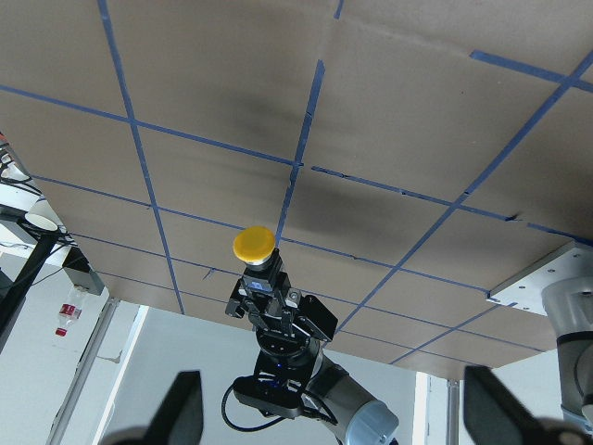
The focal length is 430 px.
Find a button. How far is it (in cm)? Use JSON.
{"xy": [254, 244], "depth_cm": 41.5}
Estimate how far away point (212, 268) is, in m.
1.024
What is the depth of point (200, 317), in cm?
142.2
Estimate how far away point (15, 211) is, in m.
1.157
